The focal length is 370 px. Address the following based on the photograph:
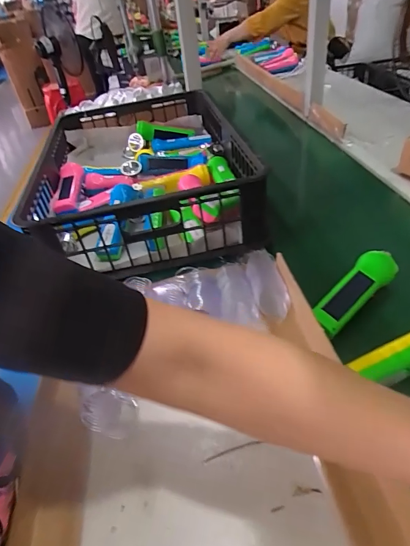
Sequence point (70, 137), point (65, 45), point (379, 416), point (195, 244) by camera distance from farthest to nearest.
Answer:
1. point (65, 45)
2. point (70, 137)
3. point (195, 244)
4. point (379, 416)

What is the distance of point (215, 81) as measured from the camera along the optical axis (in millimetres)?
1676

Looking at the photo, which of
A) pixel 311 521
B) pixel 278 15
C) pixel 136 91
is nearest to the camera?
pixel 311 521

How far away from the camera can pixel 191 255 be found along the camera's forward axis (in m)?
0.608

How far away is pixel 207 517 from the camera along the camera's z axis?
13.33 inches

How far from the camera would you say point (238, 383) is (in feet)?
0.812

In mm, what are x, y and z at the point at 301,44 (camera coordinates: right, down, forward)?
(475, -1130, 1816)

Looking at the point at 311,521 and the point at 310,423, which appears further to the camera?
the point at 311,521

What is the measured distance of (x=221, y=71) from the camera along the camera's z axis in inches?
62.61

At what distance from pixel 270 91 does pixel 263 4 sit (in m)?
0.722

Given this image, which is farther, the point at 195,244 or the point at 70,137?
the point at 70,137

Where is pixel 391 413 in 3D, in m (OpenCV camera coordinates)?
(0.114, 0.086, 0.225)

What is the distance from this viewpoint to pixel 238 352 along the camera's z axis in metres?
0.252

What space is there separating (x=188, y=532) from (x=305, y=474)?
4.68 inches

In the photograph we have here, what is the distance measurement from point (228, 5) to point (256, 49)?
0.762 metres

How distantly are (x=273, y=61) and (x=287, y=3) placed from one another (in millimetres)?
279

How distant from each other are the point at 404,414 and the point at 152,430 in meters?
0.271

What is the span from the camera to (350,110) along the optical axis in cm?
123.4

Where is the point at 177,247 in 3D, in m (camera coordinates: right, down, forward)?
(-0.045, -0.043, 0.611)

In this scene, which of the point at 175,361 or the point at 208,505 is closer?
the point at 175,361

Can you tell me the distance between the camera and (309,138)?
41.62 inches

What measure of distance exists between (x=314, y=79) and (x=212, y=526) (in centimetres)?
162.3

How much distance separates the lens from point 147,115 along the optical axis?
92.4 centimetres
